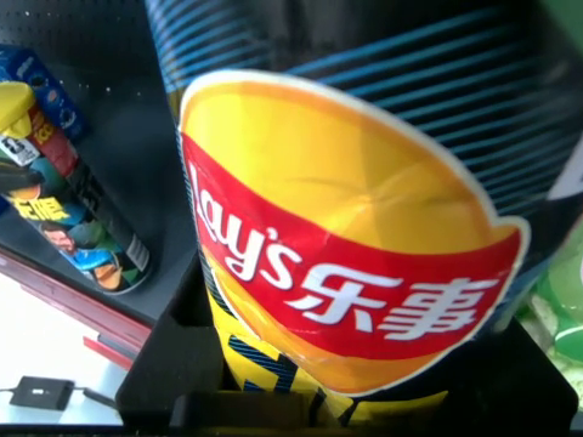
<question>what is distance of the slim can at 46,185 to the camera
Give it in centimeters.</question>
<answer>Around 31.0 cm</answer>
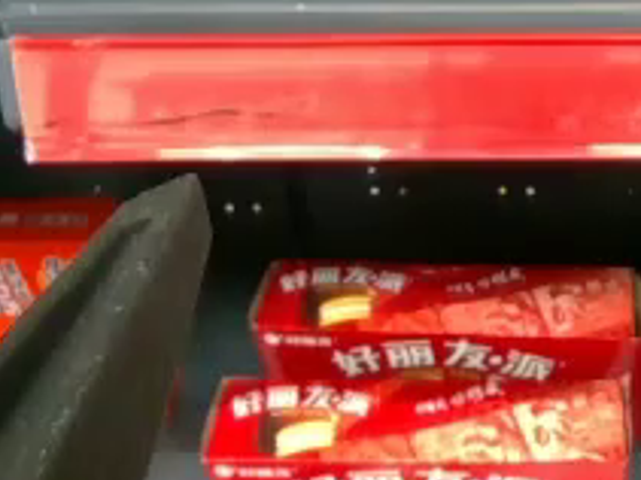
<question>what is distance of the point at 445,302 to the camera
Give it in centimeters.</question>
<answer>Around 51.1 cm</answer>
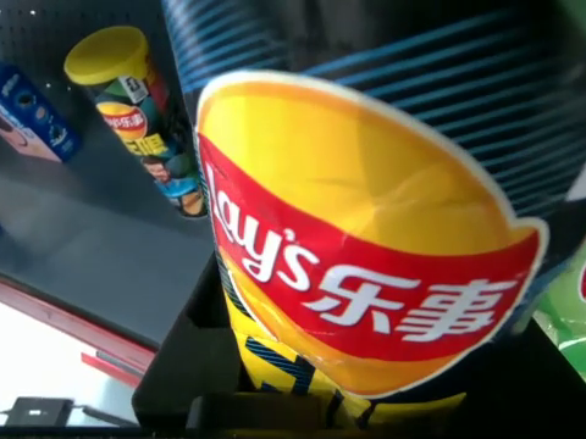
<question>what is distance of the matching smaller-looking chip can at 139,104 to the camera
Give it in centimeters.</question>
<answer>Around 32.8 cm</answer>
